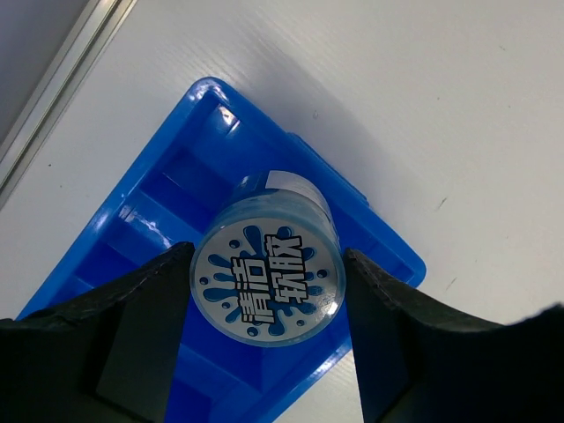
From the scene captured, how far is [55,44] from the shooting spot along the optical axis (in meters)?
0.260

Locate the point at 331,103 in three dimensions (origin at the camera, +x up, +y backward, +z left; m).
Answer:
(0.091, -0.282, -0.041)

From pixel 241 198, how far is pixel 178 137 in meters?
0.082

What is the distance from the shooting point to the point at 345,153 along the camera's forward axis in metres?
0.295

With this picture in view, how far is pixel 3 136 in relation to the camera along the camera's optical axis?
0.909 feet

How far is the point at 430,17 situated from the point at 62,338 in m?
0.312

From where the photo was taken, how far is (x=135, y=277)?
10.4 cm

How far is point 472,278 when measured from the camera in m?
0.342

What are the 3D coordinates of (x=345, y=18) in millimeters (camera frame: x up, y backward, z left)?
(150, -263, -48)

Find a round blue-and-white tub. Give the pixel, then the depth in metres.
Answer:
[266,284], 0.139 metres

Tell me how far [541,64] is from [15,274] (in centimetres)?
48.9

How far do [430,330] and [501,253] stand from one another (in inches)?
13.18

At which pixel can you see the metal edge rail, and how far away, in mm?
(62, 79), 269 mm

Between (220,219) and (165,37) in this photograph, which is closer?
(220,219)

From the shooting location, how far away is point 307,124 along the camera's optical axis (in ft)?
0.938

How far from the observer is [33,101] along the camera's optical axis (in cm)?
27.3

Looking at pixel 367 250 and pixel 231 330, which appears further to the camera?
pixel 367 250

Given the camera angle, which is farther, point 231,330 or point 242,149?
point 242,149

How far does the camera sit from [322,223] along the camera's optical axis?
0.139 metres
